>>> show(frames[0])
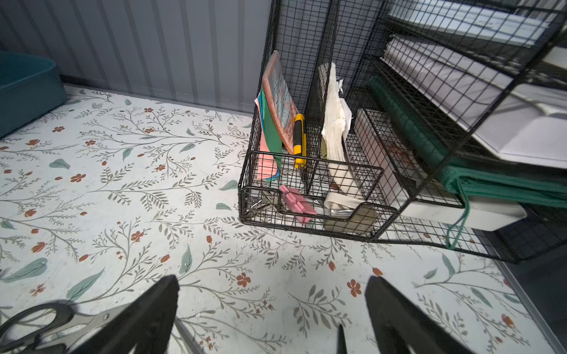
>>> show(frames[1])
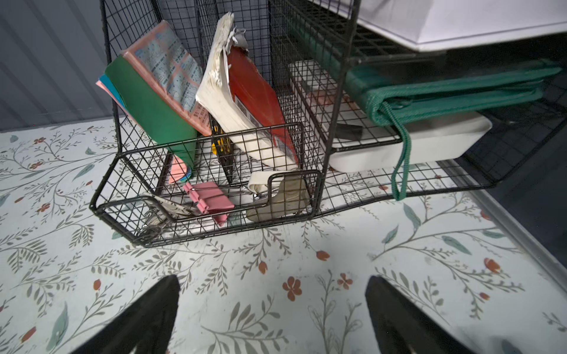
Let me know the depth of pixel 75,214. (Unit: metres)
Approx. 0.244 m.
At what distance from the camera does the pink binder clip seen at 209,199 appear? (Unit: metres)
Approx. 0.204 m.
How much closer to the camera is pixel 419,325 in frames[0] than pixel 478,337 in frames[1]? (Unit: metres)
0.085 m.
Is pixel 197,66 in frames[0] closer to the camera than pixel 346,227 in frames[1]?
No.
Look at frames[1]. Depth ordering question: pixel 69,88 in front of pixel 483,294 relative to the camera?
No.
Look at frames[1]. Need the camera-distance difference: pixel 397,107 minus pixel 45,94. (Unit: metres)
Approx. -0.210 m.
